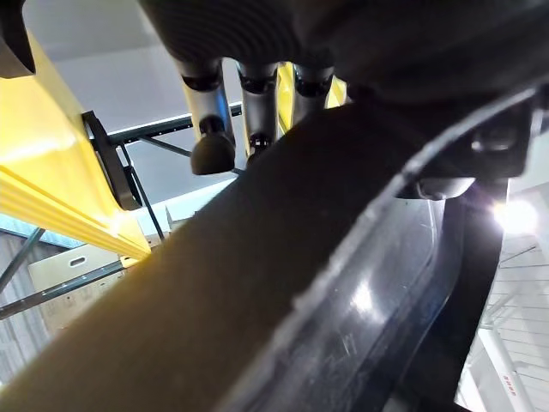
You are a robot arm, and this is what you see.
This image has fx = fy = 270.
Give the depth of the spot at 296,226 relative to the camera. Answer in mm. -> 54
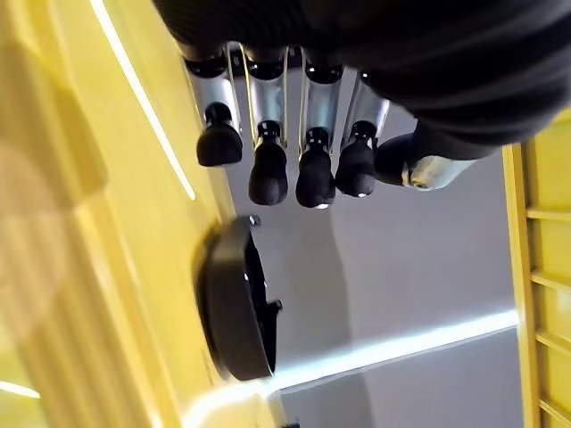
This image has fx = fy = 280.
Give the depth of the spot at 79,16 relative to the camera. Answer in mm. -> 179
